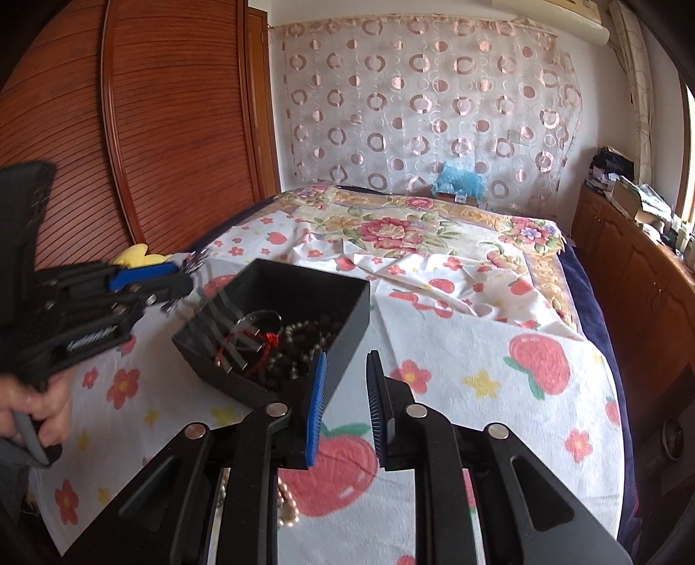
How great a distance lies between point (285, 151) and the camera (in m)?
2.060

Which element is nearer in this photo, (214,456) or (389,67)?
(214,456)

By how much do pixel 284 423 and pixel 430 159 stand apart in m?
2.046

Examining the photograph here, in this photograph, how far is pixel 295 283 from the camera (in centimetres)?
26.0

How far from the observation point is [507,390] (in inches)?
7.62

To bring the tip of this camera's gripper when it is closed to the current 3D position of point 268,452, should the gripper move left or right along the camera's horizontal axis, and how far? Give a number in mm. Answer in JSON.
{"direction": "left", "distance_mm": 22}

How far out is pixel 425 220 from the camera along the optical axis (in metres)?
1.122

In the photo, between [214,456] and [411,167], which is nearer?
[214,456]

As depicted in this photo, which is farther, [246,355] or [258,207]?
[258,207]

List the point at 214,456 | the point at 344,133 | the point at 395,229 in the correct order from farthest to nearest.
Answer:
the point at 344,133
the point at 395,229
the point at 214,456

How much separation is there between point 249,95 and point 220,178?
0.459 metres

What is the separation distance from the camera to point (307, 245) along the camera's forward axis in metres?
0.950

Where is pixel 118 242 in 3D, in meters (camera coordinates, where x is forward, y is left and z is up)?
(0.667, 0.790, 0.174)

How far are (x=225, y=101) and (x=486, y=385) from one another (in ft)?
4.379

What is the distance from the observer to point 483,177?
1.634m

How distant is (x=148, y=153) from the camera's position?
25.61 inches

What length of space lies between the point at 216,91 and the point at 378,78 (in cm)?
121.7

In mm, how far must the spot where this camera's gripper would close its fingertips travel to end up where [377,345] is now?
123

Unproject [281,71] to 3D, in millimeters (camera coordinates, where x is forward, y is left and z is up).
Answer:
(1593, 536, 1827)

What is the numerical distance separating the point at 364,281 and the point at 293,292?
0.077 metres

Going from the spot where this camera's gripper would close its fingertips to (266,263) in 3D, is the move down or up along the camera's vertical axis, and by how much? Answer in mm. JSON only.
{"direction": "up", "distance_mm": 67}

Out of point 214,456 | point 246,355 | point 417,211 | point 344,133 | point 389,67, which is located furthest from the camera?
point 344,133

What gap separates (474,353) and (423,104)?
1.908 metres

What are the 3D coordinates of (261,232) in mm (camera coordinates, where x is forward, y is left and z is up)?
(969, 324, 230)

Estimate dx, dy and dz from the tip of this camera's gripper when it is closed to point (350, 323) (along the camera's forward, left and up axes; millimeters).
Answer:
(71, -2, 14)

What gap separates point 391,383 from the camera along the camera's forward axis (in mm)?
94

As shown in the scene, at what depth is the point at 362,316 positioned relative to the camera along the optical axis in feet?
0.747
